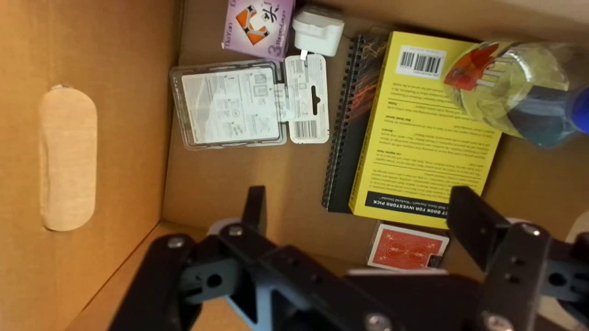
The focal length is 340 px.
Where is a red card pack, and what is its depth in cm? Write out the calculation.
Position in the image: (407, 249)
Edges: (372, 243), (441, 258)
Apparent size = √((441 - 372)² + (258 - 243)²) = 71 px
Physical size ≈ 9.2 cm
Depth = focal length · physical size / apparent size = 340 · 9.2 / 71 = 44.1 cm
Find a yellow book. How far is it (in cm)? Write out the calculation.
Position in the image: (428, 148)
Edges: (411, 223), (456, 40)
Apparent size = √((456 - 411)² + (223 - 40)²) = 188 px
Physical size ≈ 20.6 cm
Depth = focal length · physical size / apparent size = 340 · 20.6 / 188 = 37.3 cm
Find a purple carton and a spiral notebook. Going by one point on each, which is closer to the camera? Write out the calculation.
Purple carton: at (258, 19), depth ≈ 31.9 cm
Spiral notebook: at (369, 47), depth ≈ 37.2 cm
Comparison: 31.9 < 37.2
Closer: purple carton
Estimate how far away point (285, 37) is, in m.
0.324
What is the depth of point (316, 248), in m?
0.469
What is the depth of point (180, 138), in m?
0.426
